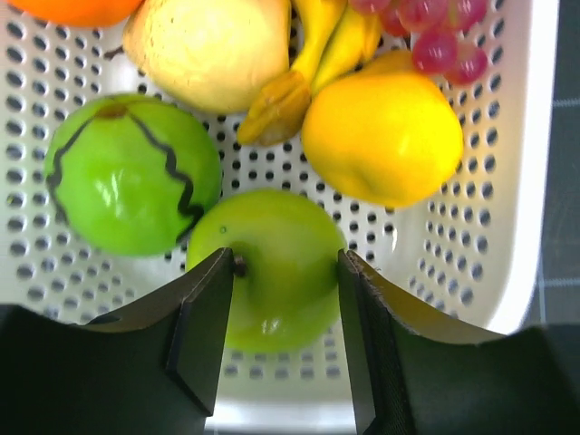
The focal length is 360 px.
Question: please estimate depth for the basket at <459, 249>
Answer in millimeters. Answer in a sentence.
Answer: The depth is 164 mm.

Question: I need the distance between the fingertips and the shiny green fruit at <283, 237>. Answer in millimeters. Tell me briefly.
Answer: About 10 mm straight-line.

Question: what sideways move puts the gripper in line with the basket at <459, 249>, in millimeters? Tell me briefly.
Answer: Roughly 81 mm right.

